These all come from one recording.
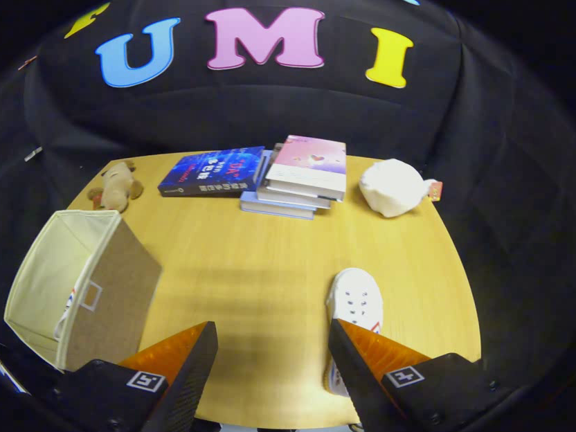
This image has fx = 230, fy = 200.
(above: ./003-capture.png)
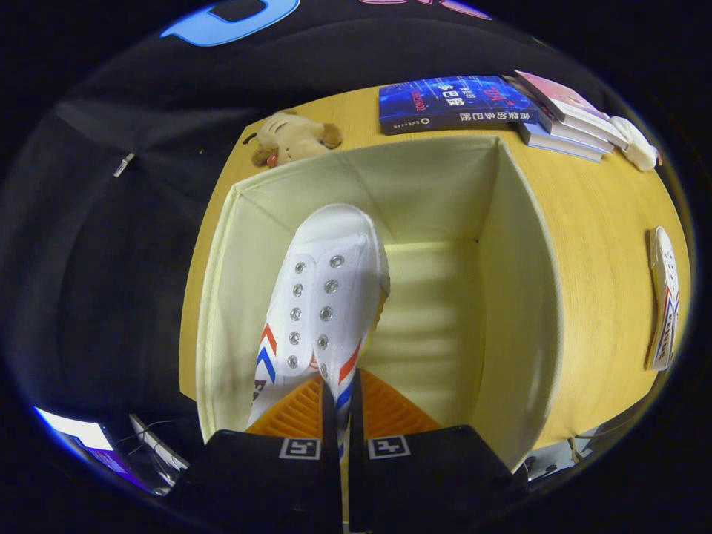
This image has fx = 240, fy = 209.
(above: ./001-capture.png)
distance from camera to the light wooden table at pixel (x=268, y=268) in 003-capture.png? 15.7 in
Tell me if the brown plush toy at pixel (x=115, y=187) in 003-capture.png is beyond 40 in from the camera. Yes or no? No
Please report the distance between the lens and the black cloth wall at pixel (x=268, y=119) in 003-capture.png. 28.4 in
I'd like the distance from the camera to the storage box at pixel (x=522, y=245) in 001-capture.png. 4.7 in
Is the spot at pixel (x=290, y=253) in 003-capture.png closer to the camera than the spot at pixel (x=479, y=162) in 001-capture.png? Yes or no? No
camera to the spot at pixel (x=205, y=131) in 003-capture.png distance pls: 29.0 in
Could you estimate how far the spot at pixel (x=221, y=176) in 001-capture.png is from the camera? 20.9 in
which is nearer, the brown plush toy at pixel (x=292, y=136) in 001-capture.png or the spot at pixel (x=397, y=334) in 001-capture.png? The spot at pixel (x=397, y=334) in 001-capture.png
